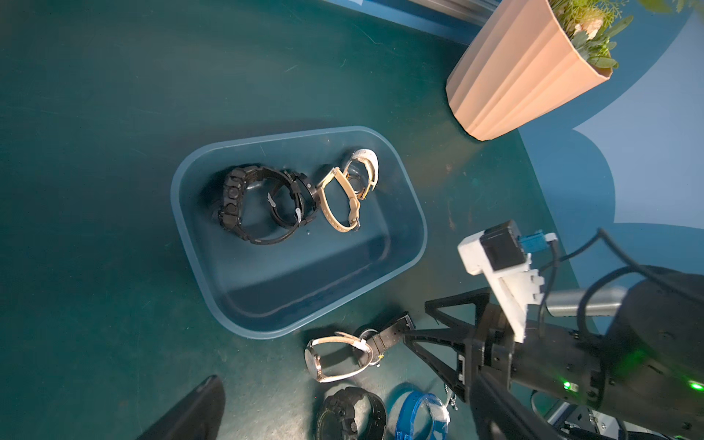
how much do we translate the arm in the plane at right angles to the fingers to target the storage box at (175, 202)
Left by 12.6 cm / up by 2.5 cm.
Report the distance the storage box at (175, 202) lies ahead of the fingertips along the gripper's heading.
10.7 cm.
